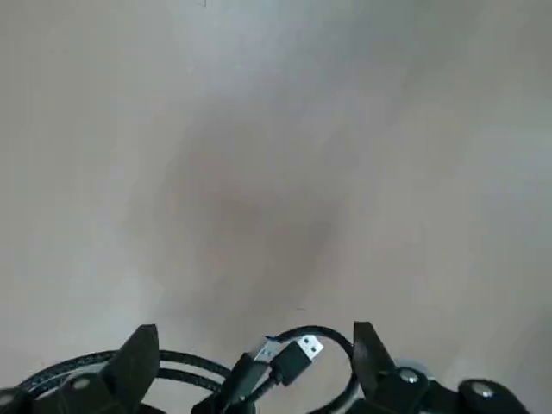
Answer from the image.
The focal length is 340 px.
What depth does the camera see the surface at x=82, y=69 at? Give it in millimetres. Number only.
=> 325
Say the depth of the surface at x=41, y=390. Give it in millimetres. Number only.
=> 268
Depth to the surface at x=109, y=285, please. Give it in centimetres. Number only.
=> 38.0
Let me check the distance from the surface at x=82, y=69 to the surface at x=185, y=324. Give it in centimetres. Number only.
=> 29.6
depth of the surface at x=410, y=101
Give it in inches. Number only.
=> 13.8
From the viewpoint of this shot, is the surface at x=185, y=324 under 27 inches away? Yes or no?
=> yes
